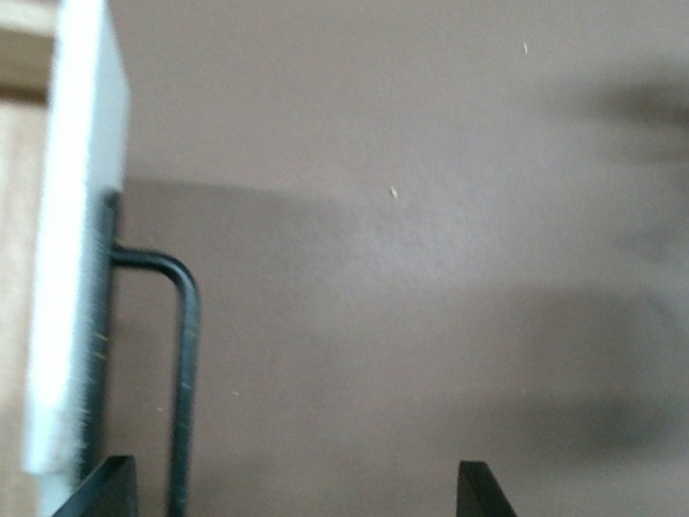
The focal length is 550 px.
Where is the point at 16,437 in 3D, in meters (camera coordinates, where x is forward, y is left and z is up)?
(0.208, 0.130, -0.071)

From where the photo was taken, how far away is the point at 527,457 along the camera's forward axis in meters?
0.367

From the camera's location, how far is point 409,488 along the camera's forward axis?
13.66 inches

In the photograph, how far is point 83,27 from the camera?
6.25 inches

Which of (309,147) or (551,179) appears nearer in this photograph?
(309,147)

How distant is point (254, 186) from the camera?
1.142 feet

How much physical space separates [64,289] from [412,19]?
0.319 m

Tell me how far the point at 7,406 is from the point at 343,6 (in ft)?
1.024

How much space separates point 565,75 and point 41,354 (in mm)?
393

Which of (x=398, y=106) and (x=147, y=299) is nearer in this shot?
(x=147, y=299)

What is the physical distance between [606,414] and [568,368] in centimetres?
4.4

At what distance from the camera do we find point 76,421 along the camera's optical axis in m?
0.156

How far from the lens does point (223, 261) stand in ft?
1.110

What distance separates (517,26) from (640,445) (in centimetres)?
31.5

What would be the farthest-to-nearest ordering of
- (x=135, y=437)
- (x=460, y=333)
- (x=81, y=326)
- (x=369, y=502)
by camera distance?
(x=460, y=333) → (x=369, y=502) → (x=135, y=437) → (x=81, y=326)

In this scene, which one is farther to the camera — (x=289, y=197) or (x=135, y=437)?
(x=289, y=197)

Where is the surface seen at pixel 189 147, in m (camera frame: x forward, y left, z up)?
(0.342, 0.097, 0.069)

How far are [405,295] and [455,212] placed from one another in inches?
2.68

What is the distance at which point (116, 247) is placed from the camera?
17.7 cm

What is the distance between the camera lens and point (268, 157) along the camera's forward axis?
35.2 centimetres

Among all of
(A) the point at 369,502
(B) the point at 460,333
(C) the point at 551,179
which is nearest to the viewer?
(A) the point at 369,502

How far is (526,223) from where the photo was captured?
15.25 inches

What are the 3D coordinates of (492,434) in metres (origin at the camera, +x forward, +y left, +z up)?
(0.364, -0.100, -0.119)
